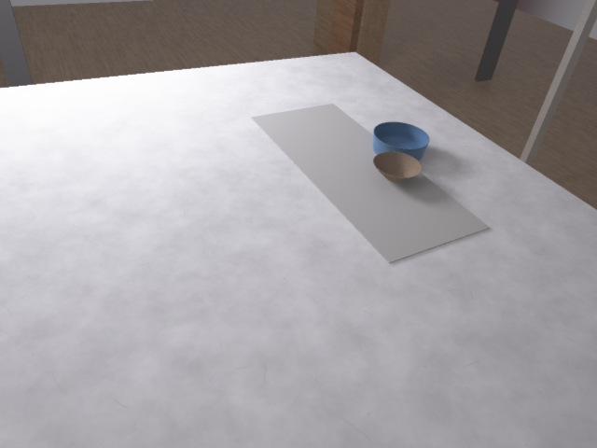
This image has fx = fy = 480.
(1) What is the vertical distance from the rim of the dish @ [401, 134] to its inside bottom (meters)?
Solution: 0.033
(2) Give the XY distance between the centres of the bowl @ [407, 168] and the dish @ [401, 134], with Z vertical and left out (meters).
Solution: 0.110
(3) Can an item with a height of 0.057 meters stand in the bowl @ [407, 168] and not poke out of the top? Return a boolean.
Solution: false
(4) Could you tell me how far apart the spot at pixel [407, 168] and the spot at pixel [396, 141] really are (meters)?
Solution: 0.124
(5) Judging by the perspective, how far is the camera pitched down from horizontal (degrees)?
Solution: 39
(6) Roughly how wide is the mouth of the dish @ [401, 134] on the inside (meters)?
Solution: 0.113
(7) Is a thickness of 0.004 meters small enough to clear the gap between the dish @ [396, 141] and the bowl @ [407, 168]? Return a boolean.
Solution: true
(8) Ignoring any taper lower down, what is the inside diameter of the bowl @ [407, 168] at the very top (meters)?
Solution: 0.091
